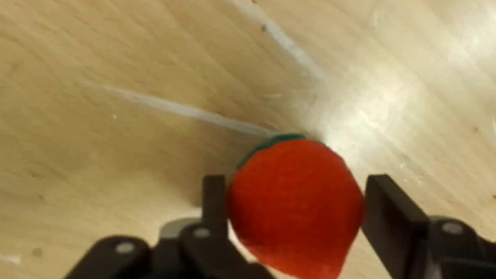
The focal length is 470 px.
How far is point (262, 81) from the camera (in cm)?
17.1
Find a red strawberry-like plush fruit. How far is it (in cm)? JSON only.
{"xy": [294, 191], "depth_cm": 14.2}
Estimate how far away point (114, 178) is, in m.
0.168
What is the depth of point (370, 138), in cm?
19.1
